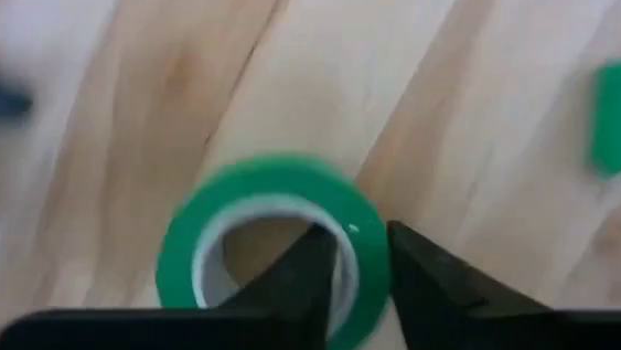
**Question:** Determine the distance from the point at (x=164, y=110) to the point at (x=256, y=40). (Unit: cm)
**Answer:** Approximately 3.5 cm

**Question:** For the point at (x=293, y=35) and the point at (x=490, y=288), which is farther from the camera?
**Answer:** The point at (x=293, y=35)

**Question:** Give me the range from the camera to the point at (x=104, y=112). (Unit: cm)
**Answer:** Approximately 10.9 cm

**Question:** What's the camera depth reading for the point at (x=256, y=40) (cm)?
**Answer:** Approximately 10.7 cm

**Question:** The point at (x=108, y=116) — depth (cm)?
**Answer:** Approximately 10.9 cm

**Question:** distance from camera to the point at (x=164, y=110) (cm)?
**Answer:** Approximately 11.0 cm

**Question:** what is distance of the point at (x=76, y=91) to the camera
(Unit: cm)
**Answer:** Approximately 10.7 cm

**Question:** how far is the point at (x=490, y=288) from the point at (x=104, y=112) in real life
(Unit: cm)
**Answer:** Approximately 11.2 cm

